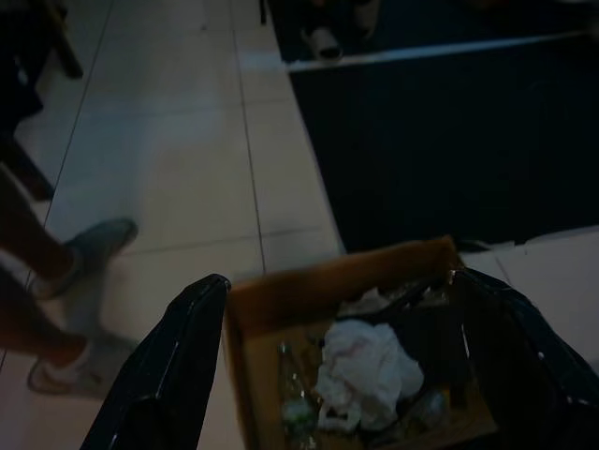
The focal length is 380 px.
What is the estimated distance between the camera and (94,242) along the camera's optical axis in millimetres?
890

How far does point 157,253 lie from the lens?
3.059ft

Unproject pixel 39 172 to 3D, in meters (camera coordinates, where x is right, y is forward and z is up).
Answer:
(-0.688, 0.974, 0.150)

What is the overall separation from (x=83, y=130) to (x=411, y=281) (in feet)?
3.540

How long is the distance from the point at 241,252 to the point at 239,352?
273 millimetres

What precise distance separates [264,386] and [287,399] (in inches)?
2.15

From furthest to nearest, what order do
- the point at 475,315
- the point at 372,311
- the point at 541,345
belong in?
the point at 372,311 > the point at 475,315 > the point at 541,345

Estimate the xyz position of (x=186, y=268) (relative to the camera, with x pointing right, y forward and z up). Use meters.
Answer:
(-0.283, 0.910, -0.092)

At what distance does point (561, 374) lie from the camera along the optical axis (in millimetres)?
67

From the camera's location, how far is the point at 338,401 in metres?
0.666

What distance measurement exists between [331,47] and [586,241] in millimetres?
1016

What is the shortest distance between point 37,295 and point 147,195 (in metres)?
0.350

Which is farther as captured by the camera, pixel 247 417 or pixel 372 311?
pixel 372 311

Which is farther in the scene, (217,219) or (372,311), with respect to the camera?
(217,219)

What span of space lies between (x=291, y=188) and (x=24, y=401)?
2.438ft

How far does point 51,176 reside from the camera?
3.503ft

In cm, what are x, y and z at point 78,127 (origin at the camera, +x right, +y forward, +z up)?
(-71.5, 118.4, 32.3)

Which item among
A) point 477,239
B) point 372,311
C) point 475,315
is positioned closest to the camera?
point 475,315

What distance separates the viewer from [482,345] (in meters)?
0.093

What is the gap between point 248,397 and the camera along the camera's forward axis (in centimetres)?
69.2

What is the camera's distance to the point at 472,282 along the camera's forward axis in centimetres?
9.7

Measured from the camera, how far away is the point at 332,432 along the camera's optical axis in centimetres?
69.2

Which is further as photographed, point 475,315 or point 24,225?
point 24,225
